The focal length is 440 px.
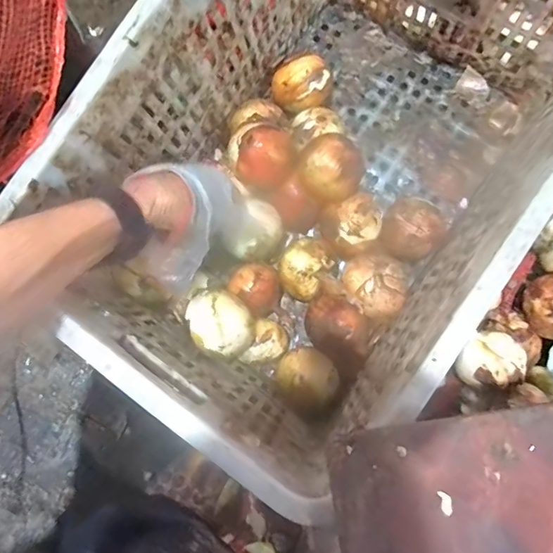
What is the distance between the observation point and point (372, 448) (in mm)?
291

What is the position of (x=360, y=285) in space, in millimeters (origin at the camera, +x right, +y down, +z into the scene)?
(99, 11, 517)

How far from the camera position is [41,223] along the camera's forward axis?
294 mm

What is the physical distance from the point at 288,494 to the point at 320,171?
1.035 ft

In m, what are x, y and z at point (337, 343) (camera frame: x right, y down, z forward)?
(0.071, 0.079, 0.514)

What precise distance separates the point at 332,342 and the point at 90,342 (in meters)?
0.274

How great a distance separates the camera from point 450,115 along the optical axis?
0.589 m

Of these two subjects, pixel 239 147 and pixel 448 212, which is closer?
pixel 239 147

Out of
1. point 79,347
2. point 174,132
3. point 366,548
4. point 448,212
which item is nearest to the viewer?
point 366,548

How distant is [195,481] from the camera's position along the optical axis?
1.714 feet

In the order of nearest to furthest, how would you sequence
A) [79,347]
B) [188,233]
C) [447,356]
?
[447,356]
[79,347]
[188,233]

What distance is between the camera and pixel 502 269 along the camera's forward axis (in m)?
0.305

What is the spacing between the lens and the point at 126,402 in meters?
0.578

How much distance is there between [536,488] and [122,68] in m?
0.438

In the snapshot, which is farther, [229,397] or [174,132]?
[174,132]

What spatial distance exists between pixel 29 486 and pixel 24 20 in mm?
535

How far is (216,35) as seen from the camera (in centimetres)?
44.3

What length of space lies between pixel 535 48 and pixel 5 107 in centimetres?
53.1

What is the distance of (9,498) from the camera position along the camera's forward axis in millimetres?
560

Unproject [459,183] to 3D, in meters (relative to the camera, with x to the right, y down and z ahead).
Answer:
(0.238, -0.120, 0.570)

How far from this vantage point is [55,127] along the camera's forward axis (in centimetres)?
35.7

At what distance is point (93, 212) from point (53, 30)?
0.471ft

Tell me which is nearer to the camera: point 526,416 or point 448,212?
point 526,416
